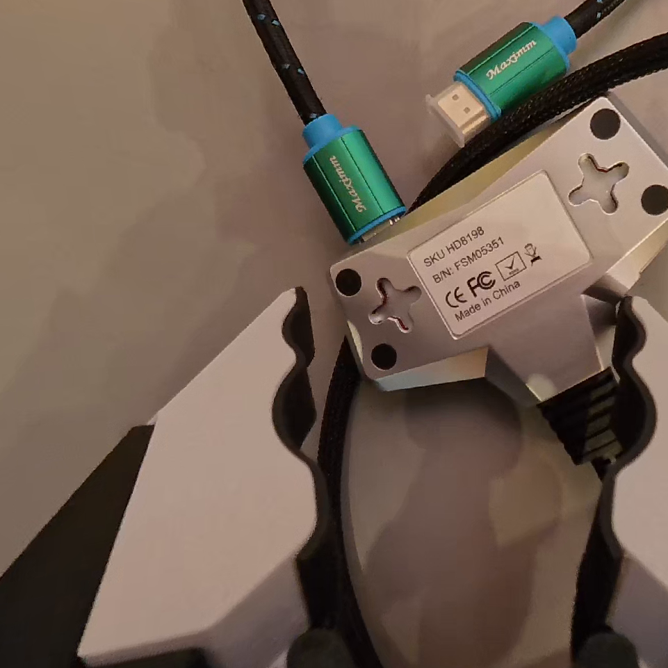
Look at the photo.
What distance is pixel (447, 395) from the camera at? Tell me briefly. -> Pixel (447, 395) sits about 6.7 inches away.
What distance is pixel (86, 163) from the camera at? Tell me briefly. -> Pixel (86, 163) sits about 8.5 inches away.
What distance is pixel (500, 442) from the camera at? Tell me briefly. -> Pixel (500, 442) sits about 6.5 inches away.
